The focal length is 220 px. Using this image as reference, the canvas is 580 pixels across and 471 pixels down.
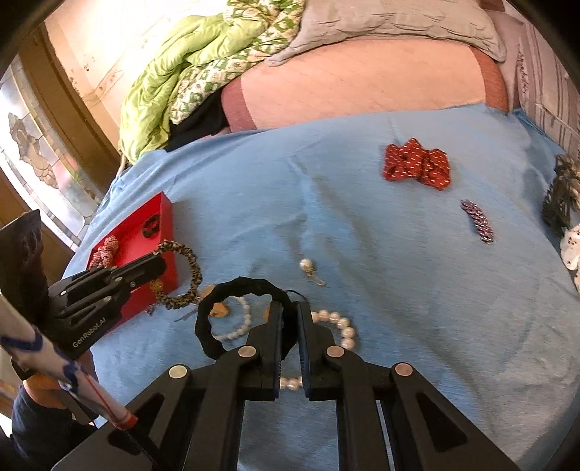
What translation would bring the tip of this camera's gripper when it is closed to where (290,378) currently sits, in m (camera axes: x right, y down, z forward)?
(0.002, 0.064, 0.023)

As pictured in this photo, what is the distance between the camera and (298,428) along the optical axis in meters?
0.12

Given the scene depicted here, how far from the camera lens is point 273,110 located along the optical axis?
1.575 ft

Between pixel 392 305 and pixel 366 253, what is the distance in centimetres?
5.9

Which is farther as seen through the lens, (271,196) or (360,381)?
(271,196)

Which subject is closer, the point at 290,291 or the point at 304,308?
the point at 304,308

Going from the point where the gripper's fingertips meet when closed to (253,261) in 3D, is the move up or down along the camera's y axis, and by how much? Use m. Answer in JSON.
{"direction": "up", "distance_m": 0.024}

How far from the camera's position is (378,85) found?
0.37m

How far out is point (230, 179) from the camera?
0.38 meters

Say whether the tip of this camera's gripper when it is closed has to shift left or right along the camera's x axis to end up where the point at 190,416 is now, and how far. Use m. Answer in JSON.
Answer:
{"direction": "left", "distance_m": 0.033}

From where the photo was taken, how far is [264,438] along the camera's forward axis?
0.12 meters

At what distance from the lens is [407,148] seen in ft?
0.76

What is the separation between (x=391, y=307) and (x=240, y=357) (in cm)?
13.5

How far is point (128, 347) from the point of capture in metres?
0.22

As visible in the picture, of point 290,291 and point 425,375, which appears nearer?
point 425,375

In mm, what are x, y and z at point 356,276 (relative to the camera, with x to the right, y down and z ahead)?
(63, 24, 191)

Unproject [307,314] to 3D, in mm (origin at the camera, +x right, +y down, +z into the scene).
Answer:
(10, 32, 106)

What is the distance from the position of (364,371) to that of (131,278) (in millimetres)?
179

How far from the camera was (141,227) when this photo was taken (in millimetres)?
393

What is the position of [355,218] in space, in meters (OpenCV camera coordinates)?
(0.075, -0.034, 0.232)

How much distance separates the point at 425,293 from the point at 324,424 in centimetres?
13.0

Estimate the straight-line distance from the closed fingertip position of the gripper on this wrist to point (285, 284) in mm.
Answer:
82

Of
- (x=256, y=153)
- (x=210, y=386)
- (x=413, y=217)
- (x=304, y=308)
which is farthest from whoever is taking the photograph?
(x=256, y=153)

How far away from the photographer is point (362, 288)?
18.2 centimetres

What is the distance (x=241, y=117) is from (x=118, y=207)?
0.43 meters

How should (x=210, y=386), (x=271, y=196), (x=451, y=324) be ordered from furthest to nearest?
1. (x=271, y=196)
2. (x=451, y=324)
3. (x=210, y=386)

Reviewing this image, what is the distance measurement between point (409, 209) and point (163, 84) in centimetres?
77.5
